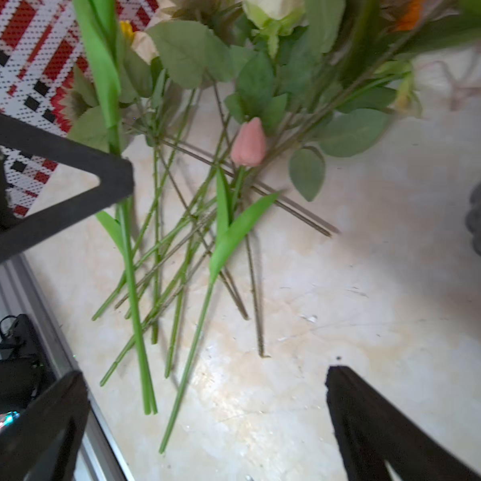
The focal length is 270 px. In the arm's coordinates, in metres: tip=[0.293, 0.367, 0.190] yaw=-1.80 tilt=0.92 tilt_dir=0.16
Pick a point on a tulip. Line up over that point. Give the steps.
Tulip: pixel (249, 149)
Spot straight below the gripper: (294, 365)
Offset right in the image ≈ -0.015 m
Offset up in the image ≈ 0.186 m
Image right, in the arm's axes = (cos(yaw), sin(yaw)) = (cos(-1.80), sin(-1.80)) = (-0.227, -0.974)
Image up, in the arm's axes = (-sin(yaw), cos(yaw)) = (0.974, -0.227)
Move = offset right × image right + offset up × image up = -0.015 × (-0.227, -0.974) + 0.186 × (0.974, -0.227) = (0.185, -0.028) m
Goal = tip + move = (0.293, 0.367) + (0.185, -0.028) = (0.478, 0.339) m
Distance to move = √(0.185² + (-0.028)²) = 0.187 m
Already lined up (within 0.02 m)? 0.187 ≥ 0.02, so no
